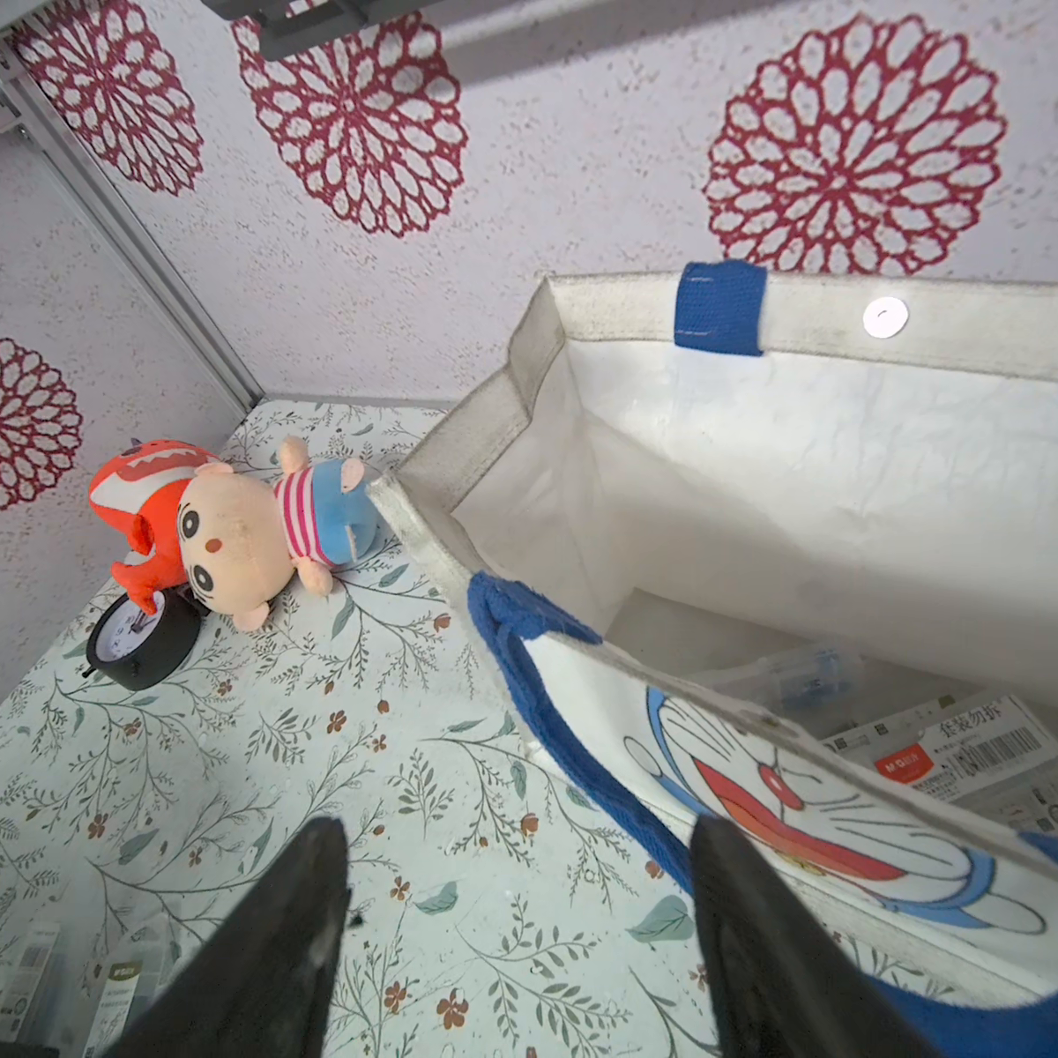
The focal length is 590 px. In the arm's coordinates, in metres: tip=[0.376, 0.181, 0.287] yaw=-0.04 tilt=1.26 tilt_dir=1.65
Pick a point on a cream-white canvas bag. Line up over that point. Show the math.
Cream-white canvas bag: pixel (872, 477)
Spot straight below the gripper: (710, 1045)
Error right in the image ≈ 0.118 m
Error up in the image ≈ 0.158 m
Image right, in the arm's axes = (cos(yaw), sin(yaw)) = (cos(-0.04), sin(-0.04)) = (0.999, -0.040)
Image up, in the arm's axes = (-sin(yaw), cos(yaw)) = (0.040, 0.999)
Move = error right * image right + error up * image up = 0.118 * (0.999, -0.040) + 0.158 * (0.040, 0.999) = (0.124, 0.153) m
New position = tip + move = (0.376, 0.181) + (0.124, 0.153) = (0.500, 0.334) m
Distance to move = sqrt(0.124^2 + 0.153^2) = 0.197 m
Lined up to begin with (within 0.02 m)? 0.197 >= 0.02, so no
